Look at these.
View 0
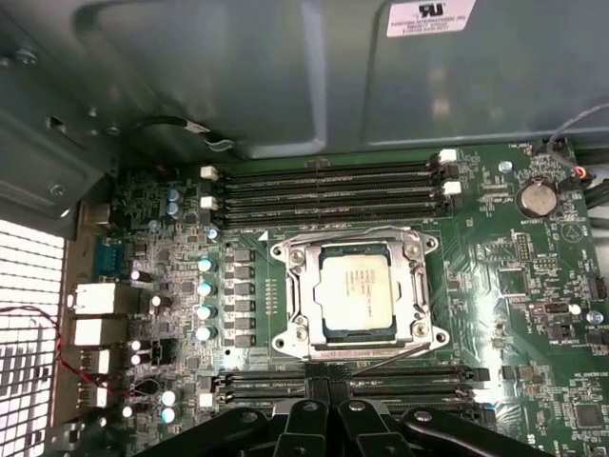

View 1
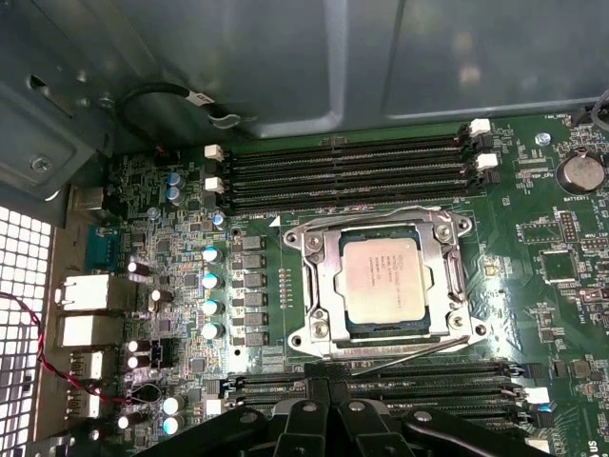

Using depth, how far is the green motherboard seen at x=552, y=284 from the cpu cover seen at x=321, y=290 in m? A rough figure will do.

0.12

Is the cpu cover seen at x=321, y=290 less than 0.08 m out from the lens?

no

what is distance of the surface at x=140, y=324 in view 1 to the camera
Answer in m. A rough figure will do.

0.21

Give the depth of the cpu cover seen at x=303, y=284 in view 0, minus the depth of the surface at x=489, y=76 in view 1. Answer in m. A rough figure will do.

0.04

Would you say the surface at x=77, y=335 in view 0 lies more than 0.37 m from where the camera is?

no

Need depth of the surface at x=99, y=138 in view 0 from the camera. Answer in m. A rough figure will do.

0.20

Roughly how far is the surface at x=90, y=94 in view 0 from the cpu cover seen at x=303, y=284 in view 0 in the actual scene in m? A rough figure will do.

0.15

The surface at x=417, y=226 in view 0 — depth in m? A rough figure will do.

0.23

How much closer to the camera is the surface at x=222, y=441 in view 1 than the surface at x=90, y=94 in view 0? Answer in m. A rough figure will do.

0.08

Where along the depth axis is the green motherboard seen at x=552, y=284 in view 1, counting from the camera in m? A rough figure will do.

0.19

